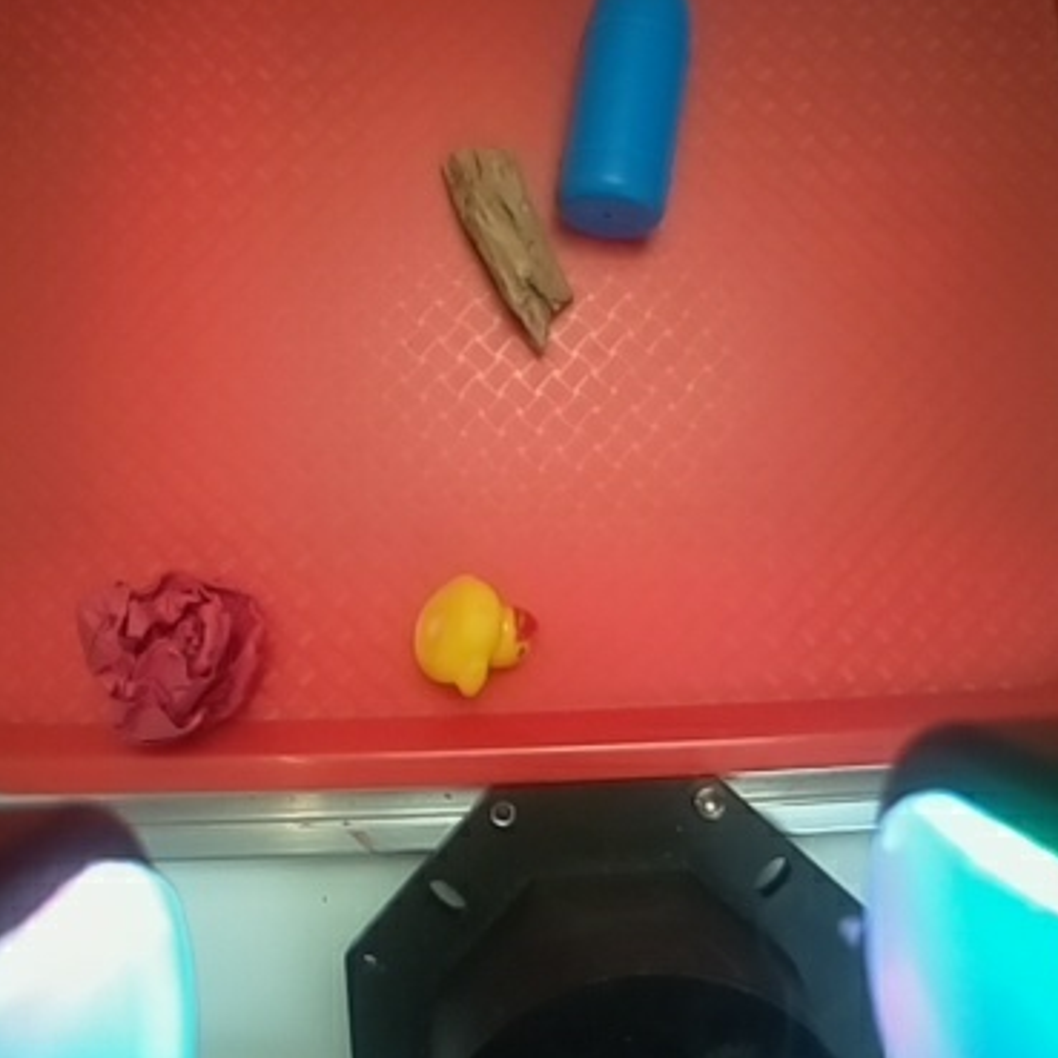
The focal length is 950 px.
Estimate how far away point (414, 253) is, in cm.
27.5
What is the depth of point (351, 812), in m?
0.264
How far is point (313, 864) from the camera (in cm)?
26.3
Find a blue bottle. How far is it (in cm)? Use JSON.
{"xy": [632, 73], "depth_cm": 25.5}
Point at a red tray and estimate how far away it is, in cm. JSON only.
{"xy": [873, 402], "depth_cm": 27.3}
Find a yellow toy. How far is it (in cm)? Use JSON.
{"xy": [468, 635], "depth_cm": 25.1}
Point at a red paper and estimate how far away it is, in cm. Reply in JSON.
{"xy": [173, 658], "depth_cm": 23.6}
